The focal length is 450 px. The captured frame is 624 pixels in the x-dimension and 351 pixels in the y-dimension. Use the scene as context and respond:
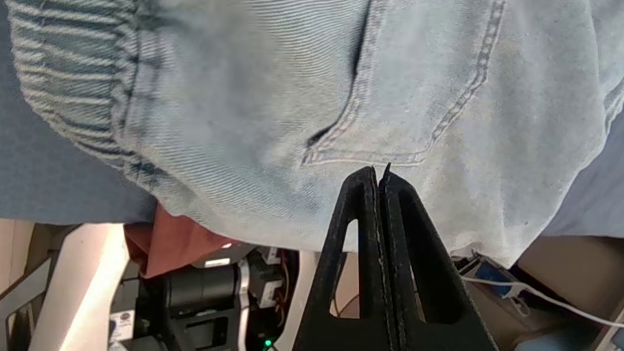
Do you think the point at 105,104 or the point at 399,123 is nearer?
the point at 105,104

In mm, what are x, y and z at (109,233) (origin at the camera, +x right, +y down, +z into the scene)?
(-304, 88, 683)

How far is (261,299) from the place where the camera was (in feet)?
2.91

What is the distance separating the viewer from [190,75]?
0.19 meters

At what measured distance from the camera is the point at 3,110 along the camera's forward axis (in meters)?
0.22

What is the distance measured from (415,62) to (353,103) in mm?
62

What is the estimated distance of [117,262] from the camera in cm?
69.2

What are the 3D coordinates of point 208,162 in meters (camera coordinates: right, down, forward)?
(-0.047, -0.006, 0.204)

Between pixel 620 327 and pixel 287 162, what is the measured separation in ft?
4.37

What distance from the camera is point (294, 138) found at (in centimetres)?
22.1

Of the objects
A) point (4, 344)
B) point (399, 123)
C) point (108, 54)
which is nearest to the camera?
point (108, 54)

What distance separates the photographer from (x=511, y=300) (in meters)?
1.49

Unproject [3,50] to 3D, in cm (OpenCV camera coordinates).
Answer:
(-13.4, -5.4, 20.5)

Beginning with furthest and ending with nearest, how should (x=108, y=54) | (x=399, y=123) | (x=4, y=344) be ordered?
(x=4, y=344), (x=399, y=123), (x=108, y=54)

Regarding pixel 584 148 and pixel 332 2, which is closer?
pixel 332 2

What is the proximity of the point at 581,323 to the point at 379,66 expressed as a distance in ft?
4.64

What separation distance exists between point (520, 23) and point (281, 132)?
0.604 ft

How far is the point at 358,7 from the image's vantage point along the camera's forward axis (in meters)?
0.20

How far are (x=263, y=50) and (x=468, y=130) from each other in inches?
7.50

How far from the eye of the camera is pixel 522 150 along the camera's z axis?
13.70 inches

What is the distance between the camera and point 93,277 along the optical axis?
667 millimetres

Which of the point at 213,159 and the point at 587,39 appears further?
the point at 587,39

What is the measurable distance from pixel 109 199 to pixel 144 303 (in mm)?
605
